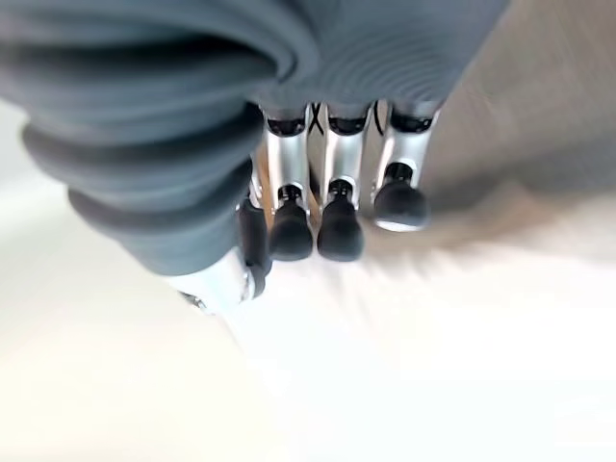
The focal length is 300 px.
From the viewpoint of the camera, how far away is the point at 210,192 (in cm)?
6.1

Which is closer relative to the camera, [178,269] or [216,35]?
[216,35]

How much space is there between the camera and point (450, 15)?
0.065m

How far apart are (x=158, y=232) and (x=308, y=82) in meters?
0.052

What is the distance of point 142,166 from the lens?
52 millimetres

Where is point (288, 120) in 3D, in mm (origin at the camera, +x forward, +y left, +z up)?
(133, 2, 56)

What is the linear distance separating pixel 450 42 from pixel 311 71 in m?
0.033

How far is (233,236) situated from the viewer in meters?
0.077

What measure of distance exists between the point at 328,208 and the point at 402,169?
0.039m

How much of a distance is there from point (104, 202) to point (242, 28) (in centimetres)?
3.9

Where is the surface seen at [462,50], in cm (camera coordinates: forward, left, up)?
(7.2, -4.1, 4.7)

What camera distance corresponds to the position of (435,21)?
65 mm

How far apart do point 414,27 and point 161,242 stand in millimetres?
71

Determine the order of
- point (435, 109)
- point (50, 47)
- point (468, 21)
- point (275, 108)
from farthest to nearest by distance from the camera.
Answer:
1. point (435, 109)
2. point (275, 108)
3. point (468, 21)
4. point (50, 47)

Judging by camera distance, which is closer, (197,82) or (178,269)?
(197,82)

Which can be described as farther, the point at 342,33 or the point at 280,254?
the point at 280,254

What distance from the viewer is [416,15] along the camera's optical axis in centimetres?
6.3

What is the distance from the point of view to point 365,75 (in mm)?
77

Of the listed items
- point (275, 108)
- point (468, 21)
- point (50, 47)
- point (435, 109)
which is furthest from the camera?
point (435, 109)

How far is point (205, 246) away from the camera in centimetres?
6.9

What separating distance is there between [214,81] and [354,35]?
0.033m

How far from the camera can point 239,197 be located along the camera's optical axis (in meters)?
0.065

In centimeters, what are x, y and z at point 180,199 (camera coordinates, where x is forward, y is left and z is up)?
(5.9, 2.2, 0.9)
